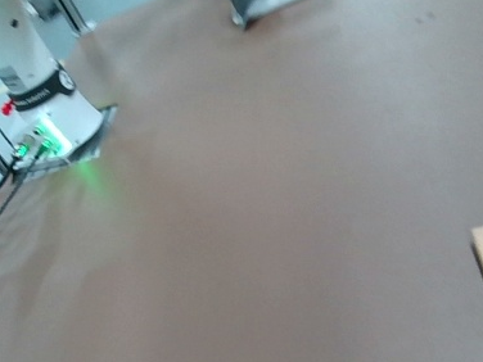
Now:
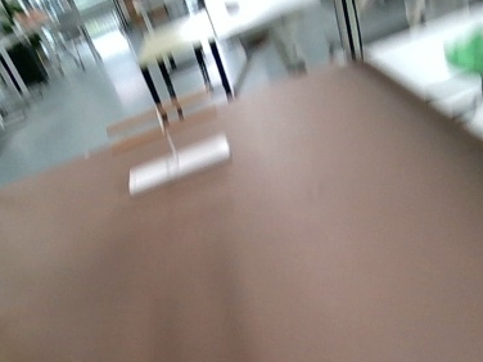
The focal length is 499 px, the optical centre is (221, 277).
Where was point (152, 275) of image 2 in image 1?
[261, 98]
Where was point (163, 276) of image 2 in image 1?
[272, 99]
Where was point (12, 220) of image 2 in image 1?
[119, 52]
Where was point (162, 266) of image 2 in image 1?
[270, 90]
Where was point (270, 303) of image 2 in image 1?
[372, 120]
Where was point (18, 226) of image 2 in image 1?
[127, 58]
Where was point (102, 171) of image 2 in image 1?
[202, 1]
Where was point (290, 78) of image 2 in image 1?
out of view
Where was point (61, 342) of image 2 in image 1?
[183, 155]
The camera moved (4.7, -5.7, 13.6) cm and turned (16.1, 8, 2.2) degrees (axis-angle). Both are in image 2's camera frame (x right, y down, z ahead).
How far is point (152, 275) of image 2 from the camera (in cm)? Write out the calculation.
In image 1: (261, 98)
Lens distortion: small
Corrected for the turn = (261, 98) rotated by (-16.1, -8, -2.2) degrees = (187, 246)
Parallax in x = 187 - 152 = 35 px
Pixels from centre = 187 - 221 = -34 px
Depth = (focal length × move right - pixels from centre × move ahead) / parallax = (499 × 4.7 - (-34) × 13.6) / 35 = (2345.3 - (-462.4)) / 35 = 2807.7 / 35 = 80.2 cm
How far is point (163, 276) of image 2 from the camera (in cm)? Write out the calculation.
In image 1: (272, 99)
Lens distortion: small
Corrected for the turn = (272, 99) rotated by (-16.1, -8, -2.2) degrees = (197, 246)
Parallax in x = 197 - 163 = 34 px
Pixels from centre = 197 - 221 = -24 px
Depth = (focal length × move right - pixels from centre × move ahead) / parallax = (499 × 4.7 - (-24) × 13.6) / 34 = (2345.3 - (-326.4)) / 34 = 2671.7 / 34 = 78.6 cm
